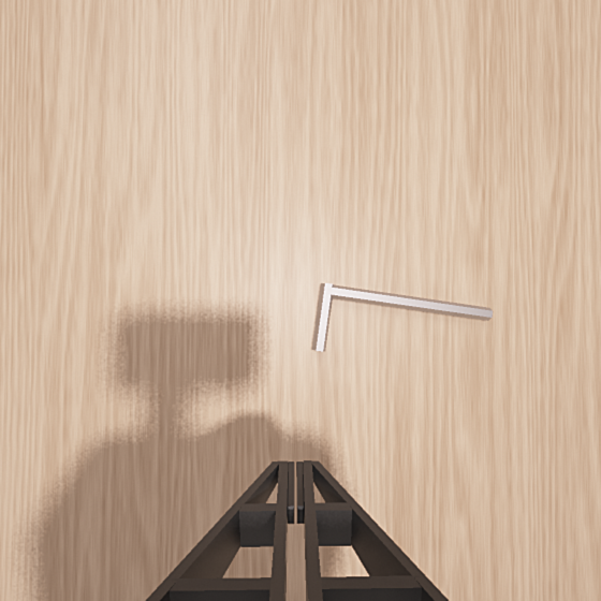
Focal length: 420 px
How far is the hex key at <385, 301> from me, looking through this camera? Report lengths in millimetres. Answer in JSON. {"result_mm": 208}
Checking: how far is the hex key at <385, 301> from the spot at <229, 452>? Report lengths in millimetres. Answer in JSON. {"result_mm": 106}
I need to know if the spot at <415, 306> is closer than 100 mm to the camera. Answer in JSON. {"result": false}
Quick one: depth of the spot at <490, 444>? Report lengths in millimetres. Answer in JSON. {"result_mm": 217}
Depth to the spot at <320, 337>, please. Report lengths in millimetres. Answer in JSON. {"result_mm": 205}
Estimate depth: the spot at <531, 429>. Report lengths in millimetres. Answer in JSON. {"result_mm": 219}
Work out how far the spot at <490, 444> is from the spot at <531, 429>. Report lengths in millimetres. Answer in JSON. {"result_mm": 23}
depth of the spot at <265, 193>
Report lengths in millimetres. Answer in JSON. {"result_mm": 211}
